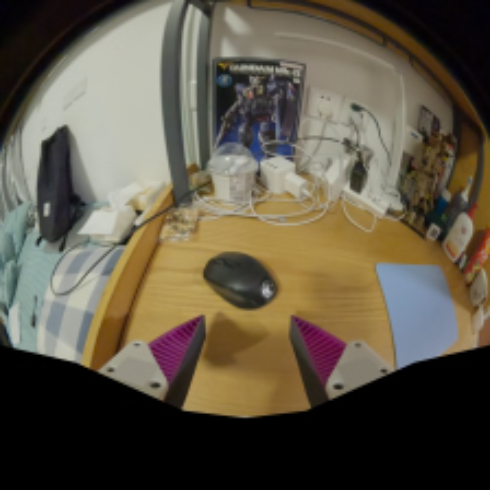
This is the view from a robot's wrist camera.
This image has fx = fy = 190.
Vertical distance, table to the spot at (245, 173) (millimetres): 75
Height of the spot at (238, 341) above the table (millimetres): 0
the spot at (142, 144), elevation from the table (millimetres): 83
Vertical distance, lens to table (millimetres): 228
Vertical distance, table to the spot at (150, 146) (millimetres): 73
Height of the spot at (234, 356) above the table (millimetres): 0
